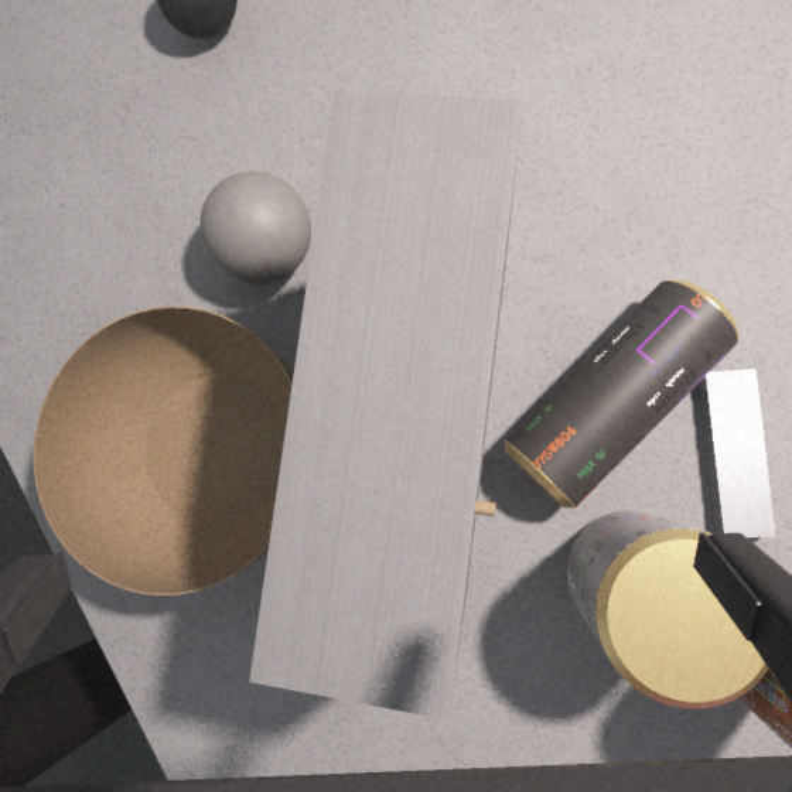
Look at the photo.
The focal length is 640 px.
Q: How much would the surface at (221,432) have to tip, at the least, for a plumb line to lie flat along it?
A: Around 90 degrees
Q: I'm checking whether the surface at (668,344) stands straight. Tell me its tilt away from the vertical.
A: Around 87 degrees
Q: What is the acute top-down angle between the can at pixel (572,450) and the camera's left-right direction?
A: Around 45 degrees
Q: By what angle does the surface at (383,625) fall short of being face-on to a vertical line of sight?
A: Around 0 degrees
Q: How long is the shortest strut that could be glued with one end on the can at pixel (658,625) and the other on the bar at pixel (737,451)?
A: Around 0.6 inches
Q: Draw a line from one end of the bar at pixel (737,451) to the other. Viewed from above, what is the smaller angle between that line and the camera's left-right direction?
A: Around 87 degrees
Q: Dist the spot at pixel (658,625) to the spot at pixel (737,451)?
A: Around 5.5 inches
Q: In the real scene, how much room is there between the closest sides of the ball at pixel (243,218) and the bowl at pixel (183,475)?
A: Around 1.2 inches
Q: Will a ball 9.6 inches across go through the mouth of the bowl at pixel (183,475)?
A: No
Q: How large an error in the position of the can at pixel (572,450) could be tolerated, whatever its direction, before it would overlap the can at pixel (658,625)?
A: Around 0.6 inches
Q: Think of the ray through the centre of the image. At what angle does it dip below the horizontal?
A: Around 80 degrees
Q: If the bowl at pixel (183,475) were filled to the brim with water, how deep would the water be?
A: Around 2.6 inches
